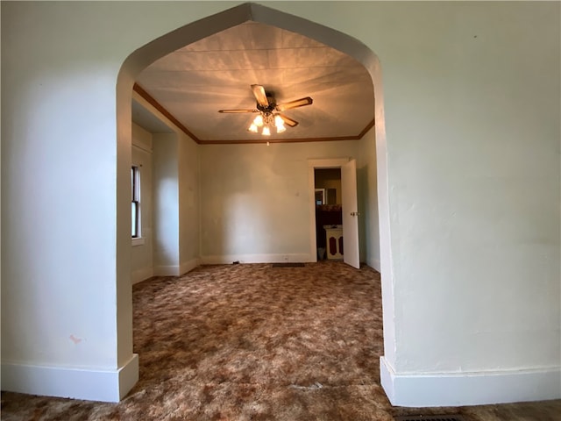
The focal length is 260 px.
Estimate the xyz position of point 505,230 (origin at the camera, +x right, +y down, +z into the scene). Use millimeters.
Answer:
(1157, 101, 1315)

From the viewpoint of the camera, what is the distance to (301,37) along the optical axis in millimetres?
2135

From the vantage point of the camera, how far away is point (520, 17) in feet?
4.45

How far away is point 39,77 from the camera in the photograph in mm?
1433

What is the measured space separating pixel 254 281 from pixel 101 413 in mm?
2655

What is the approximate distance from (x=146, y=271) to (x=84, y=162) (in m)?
3.19

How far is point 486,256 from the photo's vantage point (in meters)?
1.31

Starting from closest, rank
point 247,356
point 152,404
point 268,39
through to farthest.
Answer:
1. point 152,404
2. point 247,356
3. point 268,39

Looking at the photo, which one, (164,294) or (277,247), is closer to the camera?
(164,294)

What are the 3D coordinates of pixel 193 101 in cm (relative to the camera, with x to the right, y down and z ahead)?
(-116, -145, 339)

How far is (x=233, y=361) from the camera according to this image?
1.69 m

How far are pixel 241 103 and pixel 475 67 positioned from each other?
8.92 ft

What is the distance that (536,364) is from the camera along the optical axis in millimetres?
1297

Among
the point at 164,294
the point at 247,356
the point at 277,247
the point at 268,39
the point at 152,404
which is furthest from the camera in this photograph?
the point at 277,247

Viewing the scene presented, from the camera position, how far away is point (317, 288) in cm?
340

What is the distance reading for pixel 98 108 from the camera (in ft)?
4.58

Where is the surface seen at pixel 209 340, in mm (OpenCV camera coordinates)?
(-556, 1013, 1988)

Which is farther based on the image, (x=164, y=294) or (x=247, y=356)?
(x=164, y=294)

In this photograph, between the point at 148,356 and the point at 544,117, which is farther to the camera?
the point at 148,356

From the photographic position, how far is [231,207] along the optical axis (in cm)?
531

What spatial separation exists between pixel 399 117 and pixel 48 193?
194 centimetres

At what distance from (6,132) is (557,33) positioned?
3.04 meters

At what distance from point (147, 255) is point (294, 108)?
3253 mm
